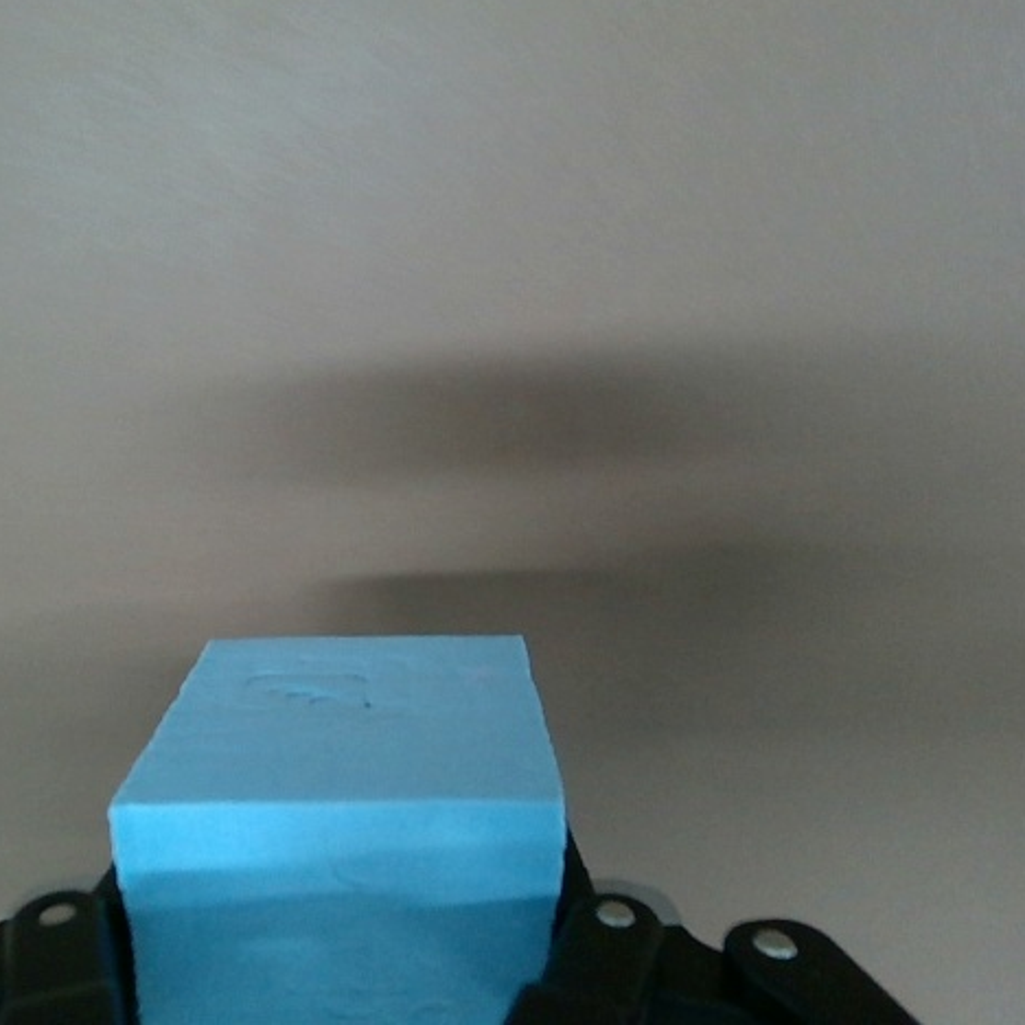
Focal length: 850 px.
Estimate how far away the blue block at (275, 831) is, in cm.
11.7
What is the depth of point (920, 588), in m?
0.238
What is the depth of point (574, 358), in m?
0.216
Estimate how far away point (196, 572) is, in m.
0.233
